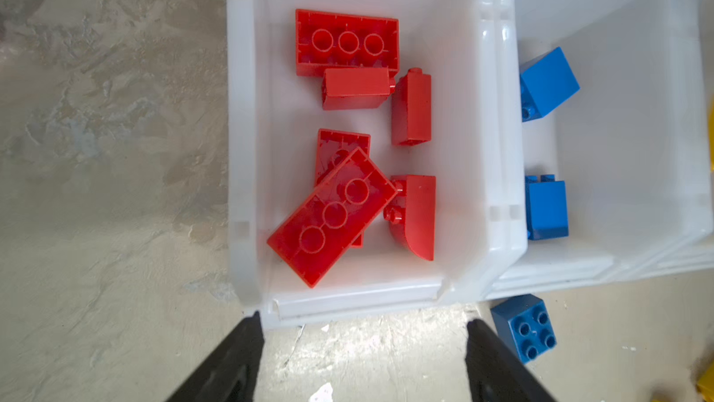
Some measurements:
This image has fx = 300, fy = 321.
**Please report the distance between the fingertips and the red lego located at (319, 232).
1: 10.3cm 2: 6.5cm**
2

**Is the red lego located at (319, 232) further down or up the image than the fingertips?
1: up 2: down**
1

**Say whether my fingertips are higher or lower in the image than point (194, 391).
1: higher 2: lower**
1

